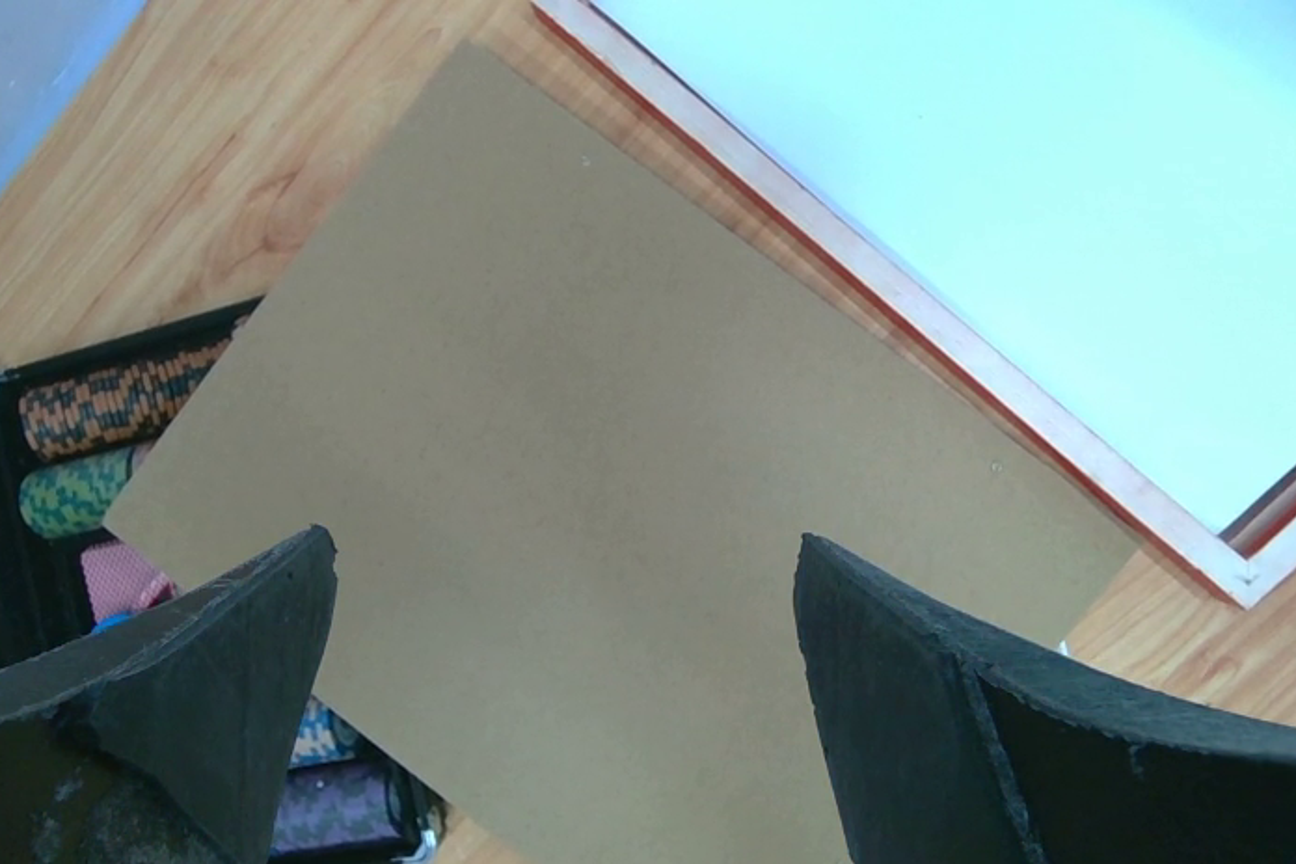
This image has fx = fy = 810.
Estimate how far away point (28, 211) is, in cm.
47.5
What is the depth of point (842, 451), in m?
0.384
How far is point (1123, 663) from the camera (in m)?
0.375
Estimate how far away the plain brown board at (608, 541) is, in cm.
39.4
